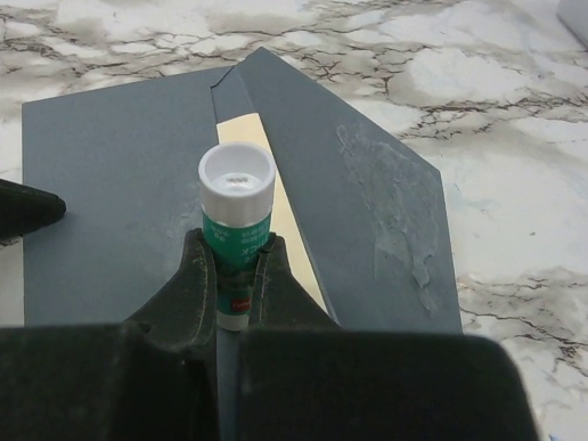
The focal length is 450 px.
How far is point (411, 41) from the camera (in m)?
0.26
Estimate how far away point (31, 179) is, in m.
0.20
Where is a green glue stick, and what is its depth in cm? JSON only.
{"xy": [237, 172], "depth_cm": 11.2}
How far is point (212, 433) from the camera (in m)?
0.07
